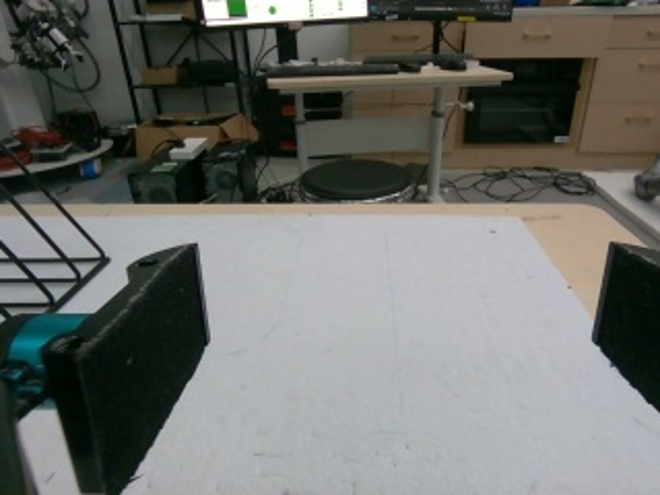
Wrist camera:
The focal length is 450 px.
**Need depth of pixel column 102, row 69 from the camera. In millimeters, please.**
3066 millimeters

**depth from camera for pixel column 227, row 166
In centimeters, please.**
174.7 centimeters

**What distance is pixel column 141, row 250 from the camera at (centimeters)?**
37.9 centimeters

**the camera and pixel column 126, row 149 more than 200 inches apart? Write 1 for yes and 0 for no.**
0

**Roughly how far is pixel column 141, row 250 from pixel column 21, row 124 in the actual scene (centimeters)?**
289.8 centimeters

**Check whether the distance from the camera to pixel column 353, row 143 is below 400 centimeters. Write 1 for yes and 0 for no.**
1

